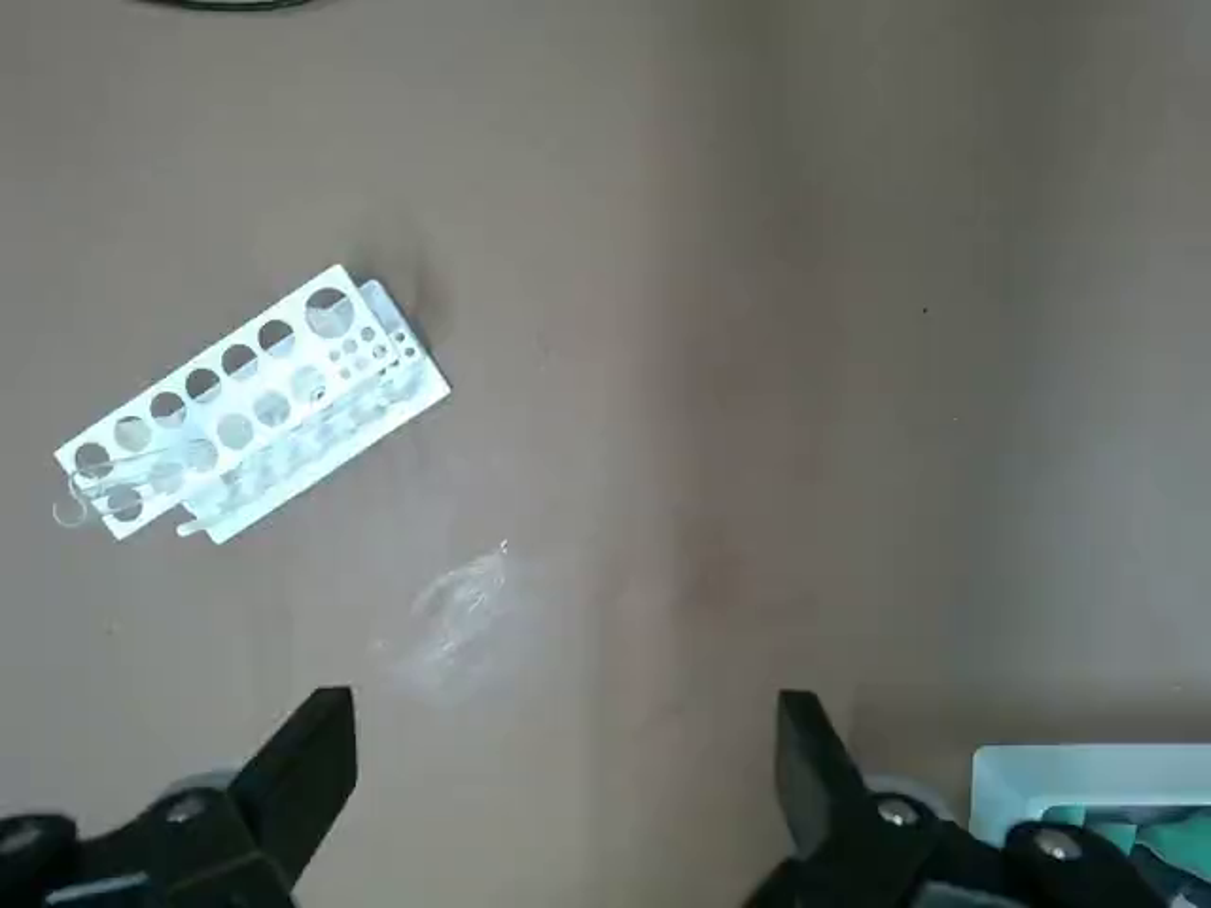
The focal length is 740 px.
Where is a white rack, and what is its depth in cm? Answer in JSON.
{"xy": [248, 409], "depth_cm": 46.3}
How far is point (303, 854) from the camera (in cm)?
11.7
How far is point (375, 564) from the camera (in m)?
0.581
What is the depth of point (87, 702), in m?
0.590
